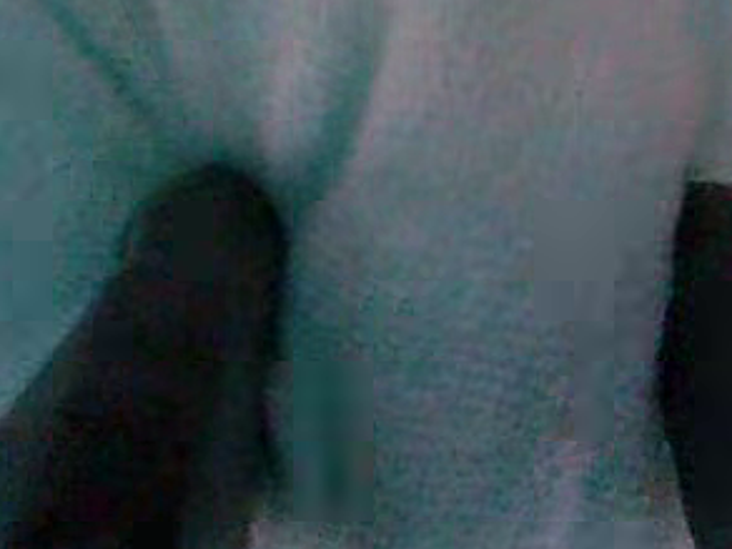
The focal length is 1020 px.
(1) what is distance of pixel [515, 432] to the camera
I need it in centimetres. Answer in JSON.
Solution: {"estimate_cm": 8.5}
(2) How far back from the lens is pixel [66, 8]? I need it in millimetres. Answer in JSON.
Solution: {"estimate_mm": 88}
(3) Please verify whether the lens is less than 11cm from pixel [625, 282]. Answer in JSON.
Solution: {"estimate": true}
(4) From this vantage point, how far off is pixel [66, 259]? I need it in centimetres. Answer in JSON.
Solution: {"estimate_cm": 9.3}
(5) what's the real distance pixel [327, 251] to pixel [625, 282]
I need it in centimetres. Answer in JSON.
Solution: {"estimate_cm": 2.5}
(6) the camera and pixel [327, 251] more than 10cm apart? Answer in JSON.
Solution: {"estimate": false}
